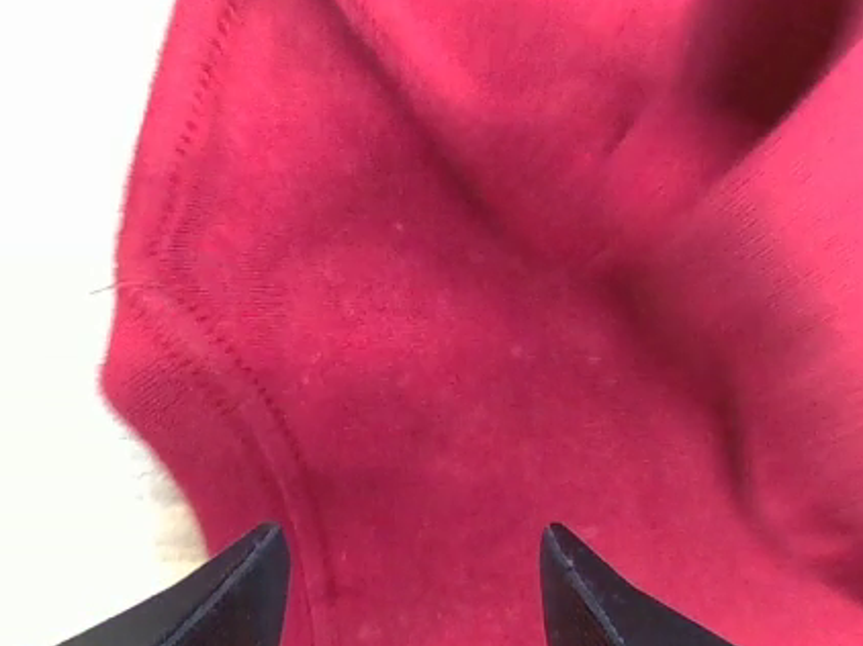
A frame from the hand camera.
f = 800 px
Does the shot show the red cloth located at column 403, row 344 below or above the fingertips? In the shot, the red cloth located at column 403, row 344 is above the fingertips.
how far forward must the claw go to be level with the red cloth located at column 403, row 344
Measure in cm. About 4.5 centimetres, forward only.
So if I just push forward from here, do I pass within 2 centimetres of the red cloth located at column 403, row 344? Yes.
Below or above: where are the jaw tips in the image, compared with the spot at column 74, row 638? In the image, the jaw tips are above the spot at column 74, row 638.
